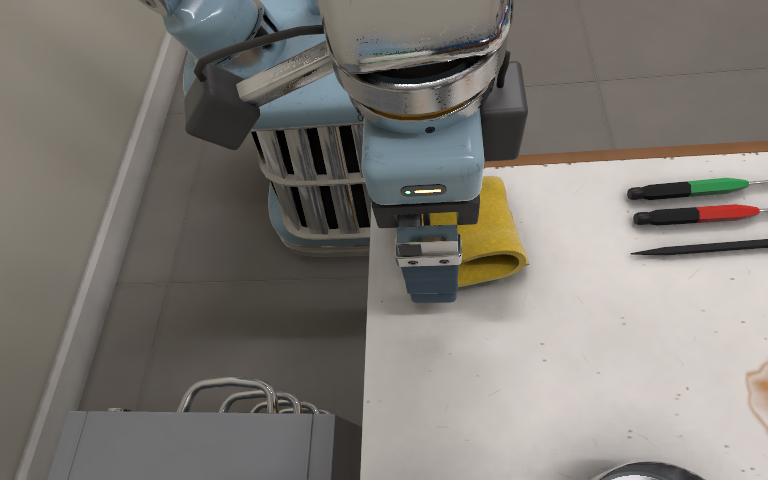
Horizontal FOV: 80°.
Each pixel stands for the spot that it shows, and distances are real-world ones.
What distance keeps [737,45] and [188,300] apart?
67.67 inches

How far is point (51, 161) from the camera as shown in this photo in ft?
3.537

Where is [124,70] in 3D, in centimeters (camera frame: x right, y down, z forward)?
(-76.2, -49.7, 134.3)

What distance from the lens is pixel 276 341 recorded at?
3.680ft

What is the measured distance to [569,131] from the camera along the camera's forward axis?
1.283 m

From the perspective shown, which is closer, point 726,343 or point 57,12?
point 726,343

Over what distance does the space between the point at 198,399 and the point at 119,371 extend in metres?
0.232

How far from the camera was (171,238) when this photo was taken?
1.298 meters

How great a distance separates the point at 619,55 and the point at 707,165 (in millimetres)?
1246

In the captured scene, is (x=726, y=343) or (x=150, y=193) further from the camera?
(x=150, y=193)

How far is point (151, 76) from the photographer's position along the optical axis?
4.805 ft

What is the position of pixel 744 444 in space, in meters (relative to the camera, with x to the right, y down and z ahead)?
(0.206, 0.117, 0.261)

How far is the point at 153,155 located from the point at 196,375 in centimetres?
73.3

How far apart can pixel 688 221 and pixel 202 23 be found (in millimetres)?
711

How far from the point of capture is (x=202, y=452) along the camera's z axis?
432 millimetres

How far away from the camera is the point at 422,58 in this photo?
0.505 feet

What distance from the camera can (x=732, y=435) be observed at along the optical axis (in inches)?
10.39

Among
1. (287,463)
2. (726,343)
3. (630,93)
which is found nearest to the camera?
(726,343)

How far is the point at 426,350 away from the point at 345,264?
0.892 meters

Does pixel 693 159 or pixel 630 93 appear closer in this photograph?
pixel 693 159

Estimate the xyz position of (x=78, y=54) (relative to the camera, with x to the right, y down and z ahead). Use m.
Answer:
(-0.783, -0.475, 1.172)

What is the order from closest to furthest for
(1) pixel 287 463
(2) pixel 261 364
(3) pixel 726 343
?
(3) pixel 726 343 → (1) pixel 287 463 → (2) pixel 261 364

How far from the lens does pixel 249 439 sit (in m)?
0.432
